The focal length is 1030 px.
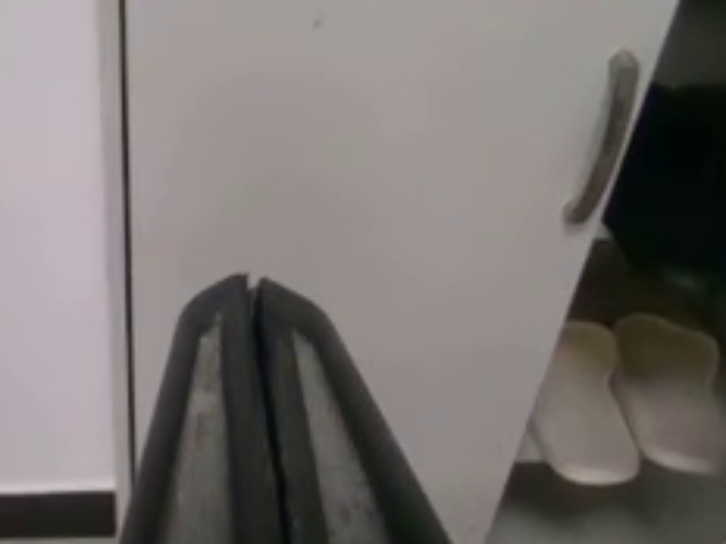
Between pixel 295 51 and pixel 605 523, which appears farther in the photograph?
pixel 605 523

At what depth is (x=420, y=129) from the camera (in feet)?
1.86

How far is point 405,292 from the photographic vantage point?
0.64m

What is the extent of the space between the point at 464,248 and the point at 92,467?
66.9 cm

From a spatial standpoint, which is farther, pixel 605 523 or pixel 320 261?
pixel 605 523

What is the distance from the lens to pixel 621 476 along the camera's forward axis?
0.86 meters

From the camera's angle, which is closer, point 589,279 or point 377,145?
point 377,145

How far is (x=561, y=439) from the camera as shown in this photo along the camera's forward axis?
893 millimetres

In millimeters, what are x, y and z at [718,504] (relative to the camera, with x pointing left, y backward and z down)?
(-329, -1029, 223)

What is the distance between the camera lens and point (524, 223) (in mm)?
625

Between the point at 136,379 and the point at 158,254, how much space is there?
9.3 cm

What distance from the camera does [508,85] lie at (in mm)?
564

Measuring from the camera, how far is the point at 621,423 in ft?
3.01

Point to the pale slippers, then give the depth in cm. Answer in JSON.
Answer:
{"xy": [636, 392], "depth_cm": 95.1}

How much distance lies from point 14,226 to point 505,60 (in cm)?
53.6

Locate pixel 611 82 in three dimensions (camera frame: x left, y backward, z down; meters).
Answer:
(-0.125, -0.575, -0.097)

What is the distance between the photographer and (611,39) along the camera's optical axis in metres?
0.56

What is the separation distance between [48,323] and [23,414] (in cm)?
13.6
